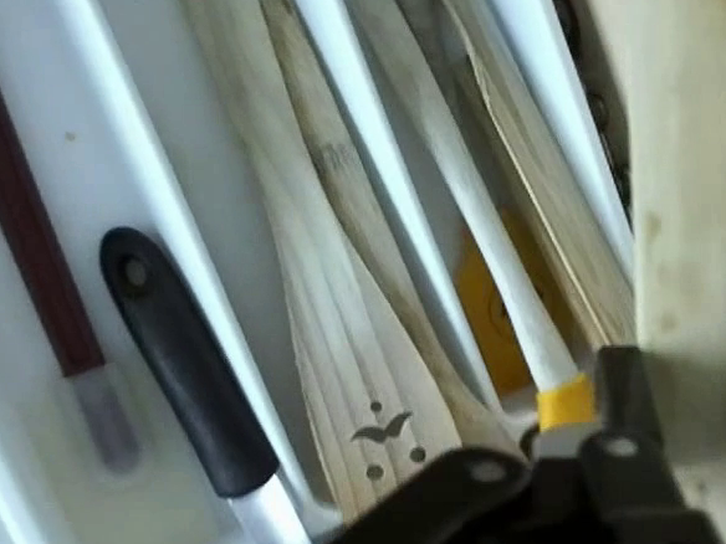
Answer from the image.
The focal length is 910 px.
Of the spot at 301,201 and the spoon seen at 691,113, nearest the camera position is the spoon seen at 691,113.
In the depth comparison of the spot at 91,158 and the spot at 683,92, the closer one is the spot at 683,92.
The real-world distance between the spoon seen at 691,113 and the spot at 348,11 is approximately 295 millimetres.
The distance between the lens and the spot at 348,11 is 425 millimetres.
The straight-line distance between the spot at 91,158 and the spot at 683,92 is 302 millimetres.
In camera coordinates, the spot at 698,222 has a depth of 154 millimetres.
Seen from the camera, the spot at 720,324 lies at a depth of 157 millimetres.
